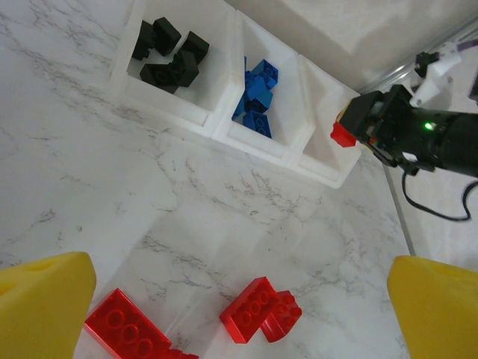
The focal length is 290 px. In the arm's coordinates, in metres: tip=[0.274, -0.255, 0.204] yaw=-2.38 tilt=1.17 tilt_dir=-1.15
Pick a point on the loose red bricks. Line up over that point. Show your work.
Loose red bricks: pixel (131, 325)
Where the gripper would land: (96, 309)
Offset right in the picture ≈ 0.028 m
Offset up in the picture ≈ -0.009 m
Picture right, in the arm's axes = (cos(yaw), sin(yaw)) = (cos(-2.38), sin(-2.38)) = (-0.724, -0.690)
Picture up, in the arm's axes = (-sin(yaw), cos(yaw)) = (0.690, -0.724)
Move = offset right · picture right + offset up · picture up = 0.028 · (-0.724, -0.690) + (-0.009) · (0.690, -0.724) = (-0.026, -0.013) m
Target = tip + move = (0.274, -0.255) + (-0.026, -0.013) = (0.248, -0.268) m
Length of the move = √((-0.026)² + (-0.013)²) = 0.029 m
Lined up before moving (within 0.02 m)? 0.029 ≥ 0.02, so no
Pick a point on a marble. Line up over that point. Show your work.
Marble: pixel (187, 194)
Where the gripper would land: (96, 309)
Offset right in the picture ≈ 0.071 m
Offset up in the picture ≈ 0.125 m
Picture right, in the arm's axes = (cos(yaw), sin(yaw)) = (cos(-2.38), sin(-2.38)) = (-0.724, -0.690)
Picture up, in the arm's axes = (-sin(yaw), cos(yaw)) = (0.690, -0.724)
Move = offset right · picture right + offset up · picture up = 0.071 · (-0.724, -0.690) + 0.125 · (0.690, -0.724) = (0.035, -0.139) m
Target = tip + move = (0.274, -0.255) + (0.035, -0.139) = (0.309, -0.394) m
Length of the move = √(0.035² + (-0.139)²) = 0.143 m
Lined up before moving (within 0.02 m)? 0.143 ≥ 0.02, so no
